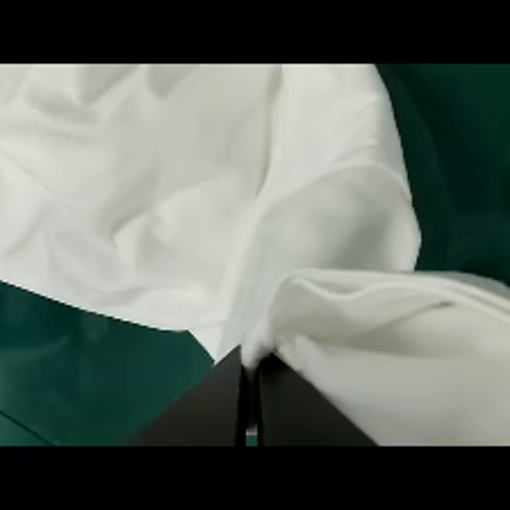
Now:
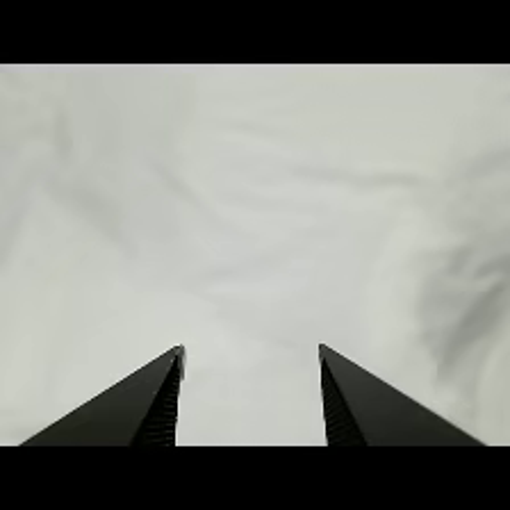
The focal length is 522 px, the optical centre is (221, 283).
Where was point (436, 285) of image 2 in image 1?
out of view
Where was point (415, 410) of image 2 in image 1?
on the gripper
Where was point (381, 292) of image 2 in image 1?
out of view
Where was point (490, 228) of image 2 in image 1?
out of view
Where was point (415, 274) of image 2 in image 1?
out of view
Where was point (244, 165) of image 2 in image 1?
out of view
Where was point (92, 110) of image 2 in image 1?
out of view
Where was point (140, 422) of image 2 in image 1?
on the gripper
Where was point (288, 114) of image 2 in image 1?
out of view
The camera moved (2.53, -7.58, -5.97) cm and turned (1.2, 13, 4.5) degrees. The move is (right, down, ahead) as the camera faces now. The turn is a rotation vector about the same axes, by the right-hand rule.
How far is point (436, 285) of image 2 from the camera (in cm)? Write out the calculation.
Same point in image 1: out of view, so can't triangulate
Estimated depth ≈ 34.0 cm
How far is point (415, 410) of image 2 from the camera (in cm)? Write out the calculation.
Same point in image 1: it moves with the camera, so can't triangulate
Estimated depth ≈ 11.5 cm
